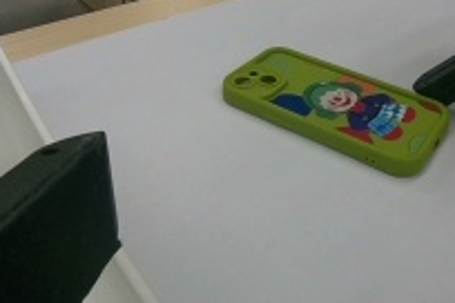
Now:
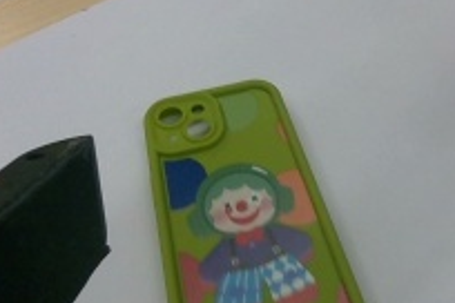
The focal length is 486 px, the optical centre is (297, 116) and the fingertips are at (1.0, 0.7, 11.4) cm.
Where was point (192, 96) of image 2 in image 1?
[244, 68]
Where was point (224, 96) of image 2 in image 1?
[262, 62]
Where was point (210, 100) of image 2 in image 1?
[257, 66]
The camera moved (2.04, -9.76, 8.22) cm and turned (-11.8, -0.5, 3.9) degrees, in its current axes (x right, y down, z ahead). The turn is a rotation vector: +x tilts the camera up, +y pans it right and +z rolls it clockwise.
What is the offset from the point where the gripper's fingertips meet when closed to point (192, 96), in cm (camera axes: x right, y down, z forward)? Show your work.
In image 1: (244, 68)
Lens distortion: small
Corrected for the turn = (244, 68) rotated by (11.8, 0.5, -3.9) degrees = (239, -33)
Disparity in y = -33 − 96 = -129 px
Pixels from centre = -33 − 116 = -149 px
Depth = (focal length × move down − pixels from centre × move ahead) / disparity = (486 × (-9.76) − (-149) × 8.22) / (-129) = (-4743.36 − (-1224.78)) / (-129) = -3518.58 / (-129) = 27.3 cm
Right of the camera = (x − centre x) × depth / focal length = (192 − 297) × 27.3 / 486 = -5.9 cm
Down from the camera = (y − centre y) × depth / focal length = (96 − 116) × 27.3 / 486 = -1.1 cm
Offset = (right, down, depth) − fingertips = (-5.9, -1.1, 27.3) − (1.0, 0.7, 11.4) = (-6.9, -1.8, 15.9) cm
Between the fingers? no
